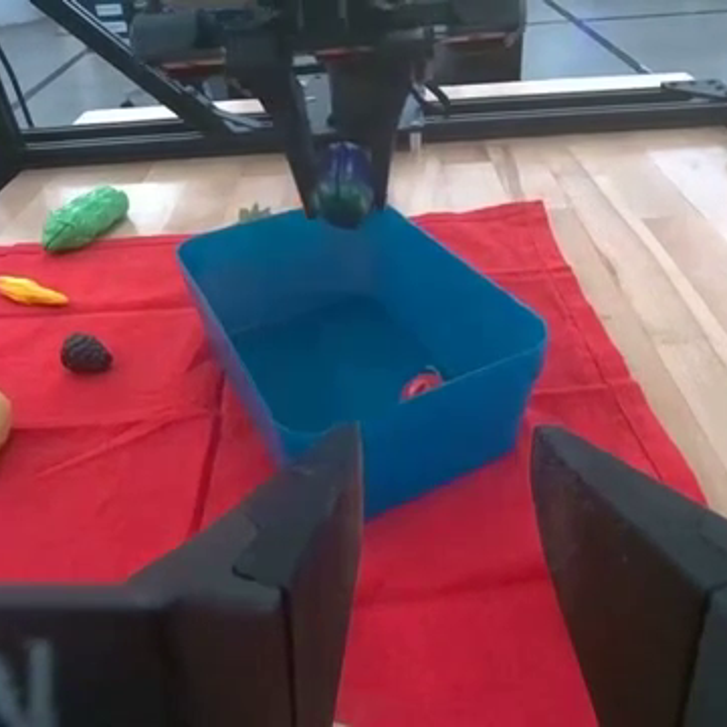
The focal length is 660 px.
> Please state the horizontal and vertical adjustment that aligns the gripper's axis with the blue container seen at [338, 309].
1.6 inches to the left, 2.5 inches down.
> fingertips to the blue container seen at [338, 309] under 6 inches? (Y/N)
N.
